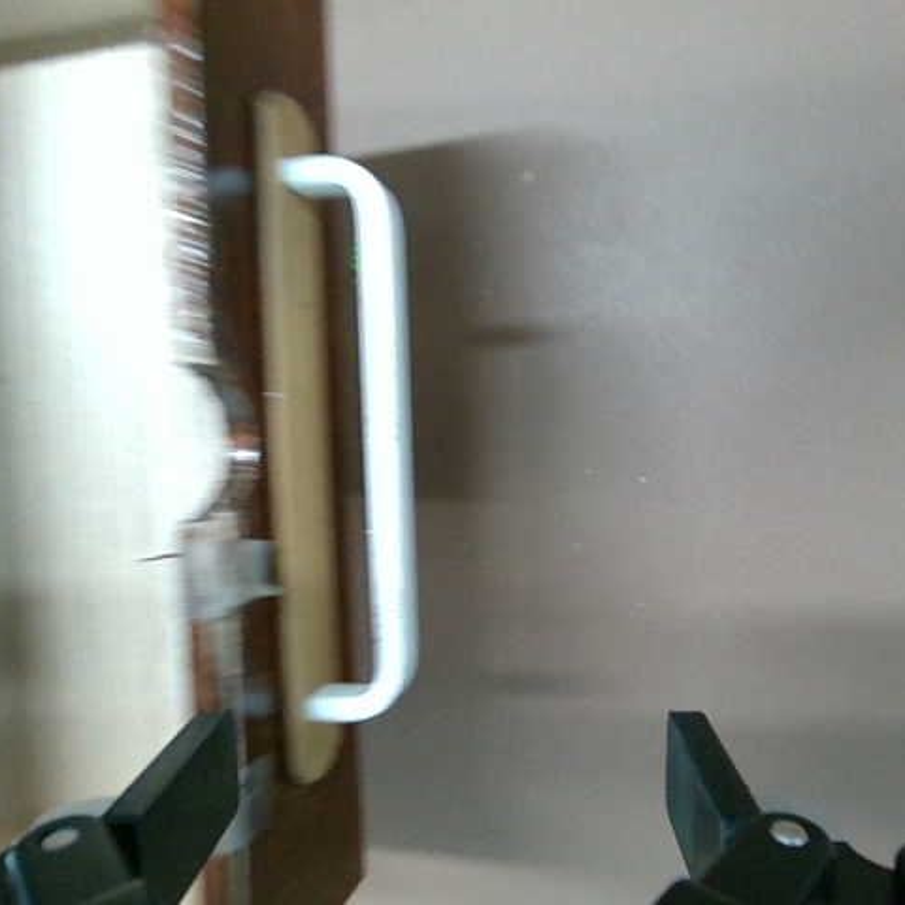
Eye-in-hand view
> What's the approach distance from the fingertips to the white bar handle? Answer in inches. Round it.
2
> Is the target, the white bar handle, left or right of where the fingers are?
left
